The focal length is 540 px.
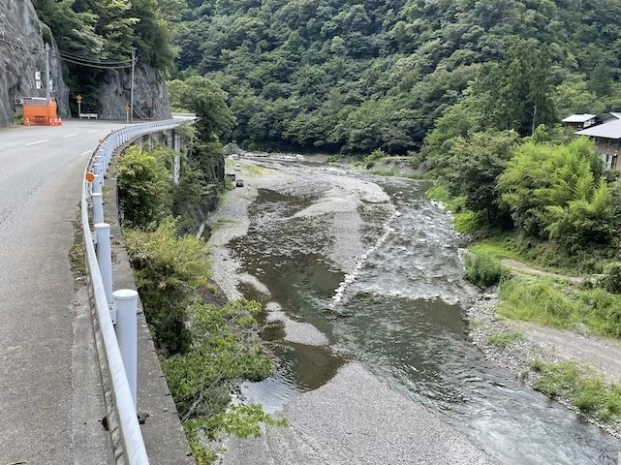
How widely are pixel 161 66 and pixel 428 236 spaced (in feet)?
116

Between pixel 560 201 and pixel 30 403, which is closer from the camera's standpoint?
pixel 30 403

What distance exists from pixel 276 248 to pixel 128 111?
66.3 ft

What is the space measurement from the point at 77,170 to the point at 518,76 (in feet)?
125

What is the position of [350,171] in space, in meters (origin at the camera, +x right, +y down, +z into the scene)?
(4.71, -7.17, 64.10)

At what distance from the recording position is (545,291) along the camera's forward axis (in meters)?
20.3

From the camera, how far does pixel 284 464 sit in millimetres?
11188

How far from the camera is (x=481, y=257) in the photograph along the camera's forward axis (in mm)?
24556

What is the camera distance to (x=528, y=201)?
88.3 feet

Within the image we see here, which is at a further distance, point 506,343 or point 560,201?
point 560,201

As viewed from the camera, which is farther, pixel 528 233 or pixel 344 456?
pixel 528 233

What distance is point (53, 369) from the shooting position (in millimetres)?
4245

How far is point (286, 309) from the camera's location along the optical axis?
1951cm

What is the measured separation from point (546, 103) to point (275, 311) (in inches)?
1326

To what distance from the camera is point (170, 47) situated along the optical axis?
55.6 metres

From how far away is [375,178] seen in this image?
192 ft

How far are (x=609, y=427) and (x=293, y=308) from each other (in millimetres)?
10506

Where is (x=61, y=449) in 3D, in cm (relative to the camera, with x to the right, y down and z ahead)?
(-151, 132, 326)

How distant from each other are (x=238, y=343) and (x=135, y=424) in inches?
504

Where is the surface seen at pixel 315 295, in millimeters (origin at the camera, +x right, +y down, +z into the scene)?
(189, 2480, 21053)

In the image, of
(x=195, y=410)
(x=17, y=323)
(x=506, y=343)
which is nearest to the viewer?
(x=17, y=323)

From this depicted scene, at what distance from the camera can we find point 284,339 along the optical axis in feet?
55.6

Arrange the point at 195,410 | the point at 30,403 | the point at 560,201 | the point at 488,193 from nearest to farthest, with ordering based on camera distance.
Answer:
the point at 30,403 → the point at 195,410 → the point at 560,201 → the point at 488,193
